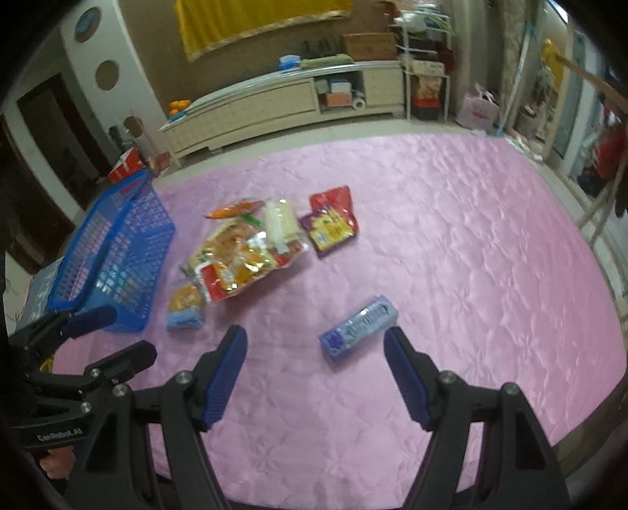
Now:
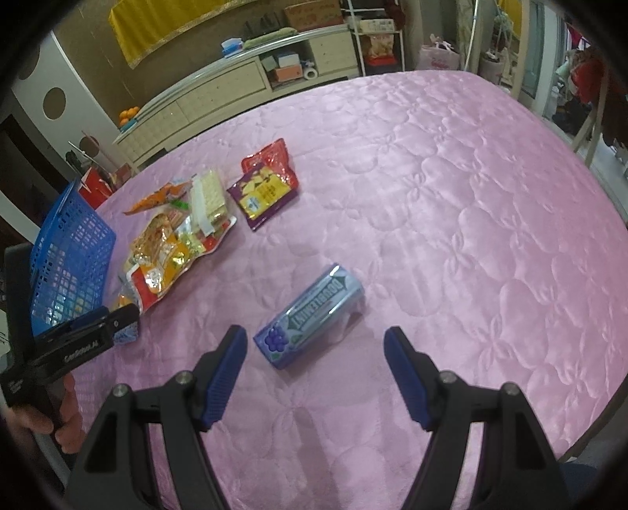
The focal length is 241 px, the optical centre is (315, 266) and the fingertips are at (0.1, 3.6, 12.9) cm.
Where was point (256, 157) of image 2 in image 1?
[323, 196]
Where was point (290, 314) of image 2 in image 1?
[348, 325]
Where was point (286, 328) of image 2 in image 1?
[344, 334]
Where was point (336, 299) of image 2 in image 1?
[381, 320]
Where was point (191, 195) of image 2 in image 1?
[265, 216]
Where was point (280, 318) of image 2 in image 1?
[340, 327]
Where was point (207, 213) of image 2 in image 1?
[282, 235]
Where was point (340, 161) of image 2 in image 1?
[390, 215]
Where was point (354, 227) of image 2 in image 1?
[395, 271]
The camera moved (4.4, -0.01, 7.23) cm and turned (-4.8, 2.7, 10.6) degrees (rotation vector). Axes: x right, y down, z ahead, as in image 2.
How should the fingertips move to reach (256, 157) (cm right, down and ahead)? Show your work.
Match in image 1: (323, 196)
Lens distortion: too large to triangulate
Depth by eye: about 25.6 cm
Right of the camera: about -6.9 cm
Down from the camera: about -12.9 cm
Offset = (right, down, depth) - fingertips = (-6.9, -12.9, 25.6) - (0.1, 3.6, 12.9) = (-7.0, -16.5, 12.7) cm
Between the fingers? no
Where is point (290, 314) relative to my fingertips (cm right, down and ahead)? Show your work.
Match in image 1: (348, 325)
Lens distortion: small
Without the rotation = (348, 325) rotated by (4.8, -2.7, -10.6) degrees = (344, 298)
Shift in x = 344 - 290 = 54 px
Pixels from centre = 344 - 315 = 29 px
Depth = (focal length * move right - pixels from centre * move ahead) / shift = (241 * 4.4 - 29 * 7.23) / 54 = (1060.4 - 209.67) / 54 = 850.73 / 54 = 15.8 cm
Right of the camera = (x - centre x) * depth / focal length = (290 - 315) * 15.8 / 241 = -1.6 cm
Down from the camera = (y - centre y) * depth / focal length = (314 - 266) * 15.8 / 241 = 3.1 cm
Offset = (right, down, depth) - fingertips = (-1.6, 3.1, 15.8) - (0.1, 3.6, 12.9) = (-1.7, -0.5, 2.9) cm
Between the fingers? no
